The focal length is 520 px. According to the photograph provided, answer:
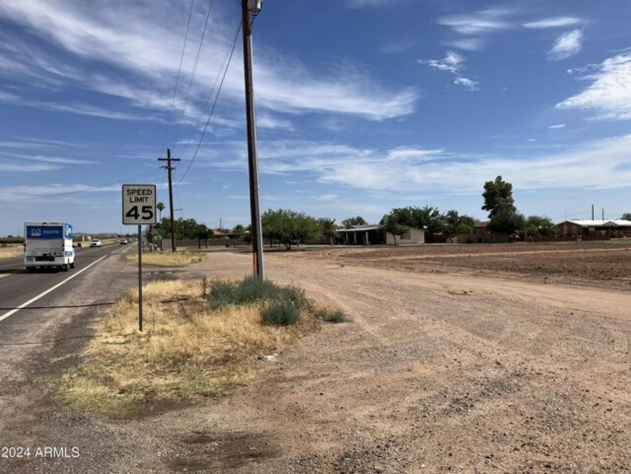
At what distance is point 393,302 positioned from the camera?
48.5 feet

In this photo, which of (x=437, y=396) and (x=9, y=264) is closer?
(x=437, y=396)

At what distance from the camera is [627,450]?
4.43 meters

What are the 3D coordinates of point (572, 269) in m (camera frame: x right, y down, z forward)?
(13.12, 1.68, 26.31)

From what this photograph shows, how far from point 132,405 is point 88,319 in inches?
286

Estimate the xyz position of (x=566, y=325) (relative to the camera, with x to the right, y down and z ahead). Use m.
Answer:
(5.16, 1.81, 10.62)

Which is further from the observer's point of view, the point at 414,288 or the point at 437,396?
the point at 414,288

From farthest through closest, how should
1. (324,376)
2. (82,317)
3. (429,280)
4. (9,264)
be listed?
(9,264) → (429,280) → (82,317) → (324,376)

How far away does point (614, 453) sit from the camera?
172 inches

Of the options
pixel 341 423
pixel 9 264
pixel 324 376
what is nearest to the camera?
pixel 341 423

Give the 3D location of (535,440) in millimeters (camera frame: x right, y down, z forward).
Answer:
(2002, 1844, 4695)

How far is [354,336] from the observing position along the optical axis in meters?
9.85

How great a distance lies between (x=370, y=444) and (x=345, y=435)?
320 mm

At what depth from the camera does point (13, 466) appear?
170 inches

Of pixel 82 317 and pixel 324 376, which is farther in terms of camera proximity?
pixel 82 317

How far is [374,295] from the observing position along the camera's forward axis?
16625 millimetres

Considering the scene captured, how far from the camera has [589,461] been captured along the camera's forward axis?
4.25 meters

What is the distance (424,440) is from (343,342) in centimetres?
464

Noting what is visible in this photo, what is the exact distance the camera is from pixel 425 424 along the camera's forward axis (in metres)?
5.16

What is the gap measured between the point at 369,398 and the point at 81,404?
131 inches

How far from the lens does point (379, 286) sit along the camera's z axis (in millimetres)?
20172

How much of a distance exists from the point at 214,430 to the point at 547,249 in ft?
198

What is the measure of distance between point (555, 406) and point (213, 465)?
367 centimetres
